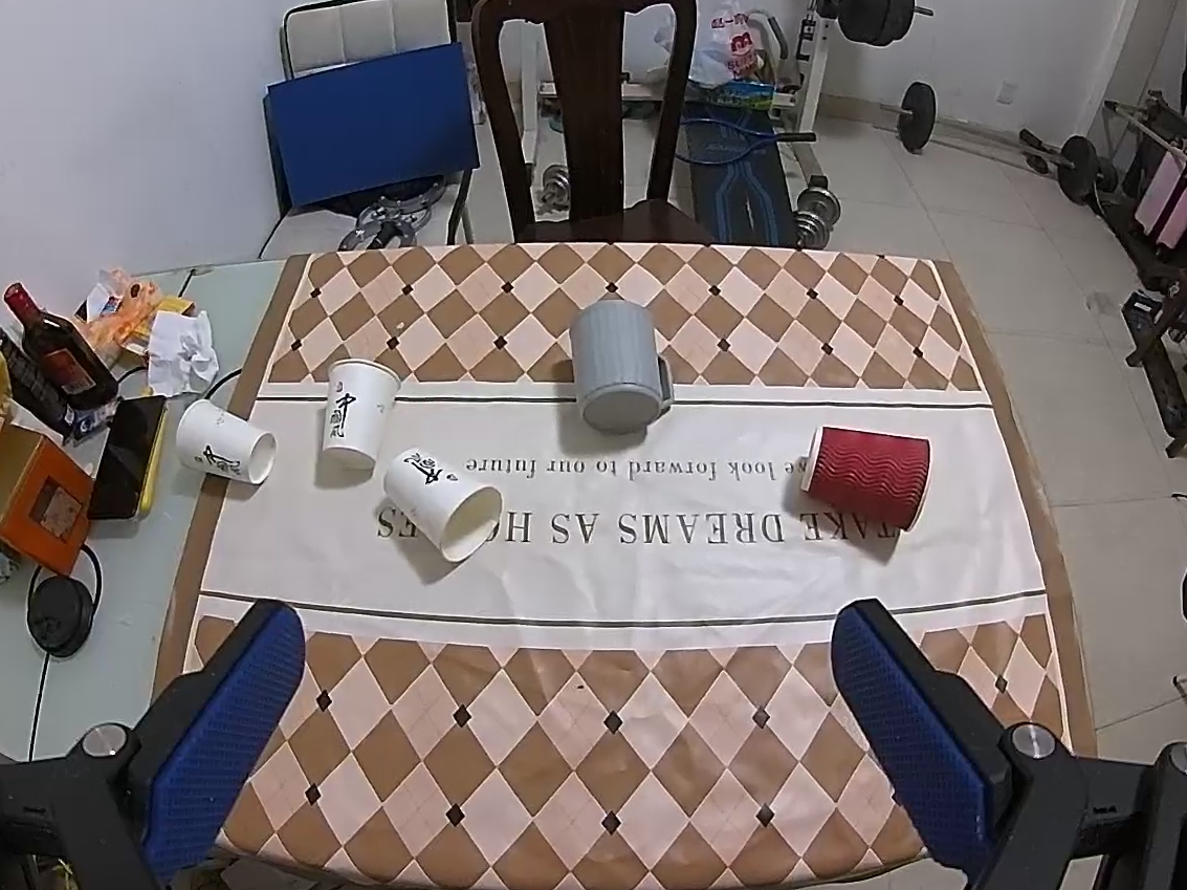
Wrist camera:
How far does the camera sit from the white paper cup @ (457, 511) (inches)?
22.0 in.
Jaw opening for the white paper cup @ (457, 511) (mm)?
60 mm.
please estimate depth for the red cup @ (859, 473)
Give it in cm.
53.2 cm.
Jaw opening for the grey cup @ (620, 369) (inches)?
3.4 in.
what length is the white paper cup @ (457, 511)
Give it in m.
0.110 m.
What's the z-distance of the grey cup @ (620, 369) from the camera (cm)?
58.9 cm.
